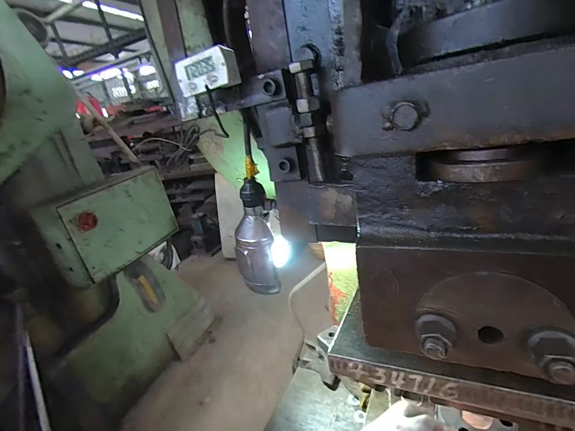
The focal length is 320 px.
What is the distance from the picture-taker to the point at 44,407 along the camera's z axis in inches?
53.06

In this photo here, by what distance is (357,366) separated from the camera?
0.332 m

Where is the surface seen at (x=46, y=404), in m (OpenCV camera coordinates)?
(-1.016, 0.796, 1.370)

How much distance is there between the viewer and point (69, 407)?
1.435 m

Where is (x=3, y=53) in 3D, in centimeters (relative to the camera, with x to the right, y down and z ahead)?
(-92.7, -52.9, 106.1)

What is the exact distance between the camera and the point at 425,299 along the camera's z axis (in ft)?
0.895

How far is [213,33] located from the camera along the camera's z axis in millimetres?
469

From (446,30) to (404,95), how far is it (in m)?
0.051

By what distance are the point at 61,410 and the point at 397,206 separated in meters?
1.781

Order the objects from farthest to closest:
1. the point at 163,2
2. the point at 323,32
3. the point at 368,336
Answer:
1. the point at 163,2
2. the point at 323,32
3. the point at 368,336

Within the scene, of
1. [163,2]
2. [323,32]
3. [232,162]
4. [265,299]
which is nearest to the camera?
[323,32]

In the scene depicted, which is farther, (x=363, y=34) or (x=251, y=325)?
(x=251, y=325)

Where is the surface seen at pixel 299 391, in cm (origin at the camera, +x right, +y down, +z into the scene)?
(2.2, 32.3, 59.5)

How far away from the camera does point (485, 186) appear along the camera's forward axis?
0.788 ft

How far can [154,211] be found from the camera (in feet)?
5.489

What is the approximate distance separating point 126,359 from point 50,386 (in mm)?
327

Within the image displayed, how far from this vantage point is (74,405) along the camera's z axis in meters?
1.455

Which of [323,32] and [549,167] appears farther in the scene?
[323,32]

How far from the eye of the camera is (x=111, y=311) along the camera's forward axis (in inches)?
63.63

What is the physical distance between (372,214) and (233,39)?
279mm

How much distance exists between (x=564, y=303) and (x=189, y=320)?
6.995 feet

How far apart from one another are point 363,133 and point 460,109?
0.067 metres

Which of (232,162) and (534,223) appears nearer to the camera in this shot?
(534,223)
